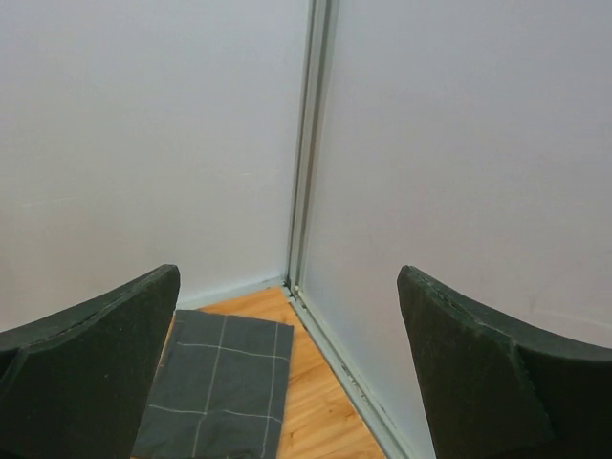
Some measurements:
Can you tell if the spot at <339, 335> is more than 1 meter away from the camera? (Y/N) N
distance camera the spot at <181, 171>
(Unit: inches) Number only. 22.1
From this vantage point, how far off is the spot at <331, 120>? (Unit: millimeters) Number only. 565
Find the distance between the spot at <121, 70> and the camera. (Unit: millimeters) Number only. 457
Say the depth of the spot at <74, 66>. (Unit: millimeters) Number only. 432
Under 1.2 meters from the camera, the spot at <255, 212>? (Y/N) Y
